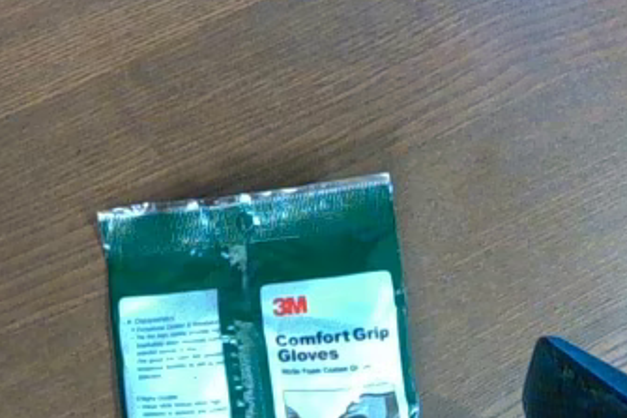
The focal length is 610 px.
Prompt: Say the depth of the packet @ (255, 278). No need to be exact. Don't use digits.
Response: two hundred eighty-four millimetres

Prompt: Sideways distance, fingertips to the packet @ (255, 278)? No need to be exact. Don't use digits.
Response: twelve millimetres right

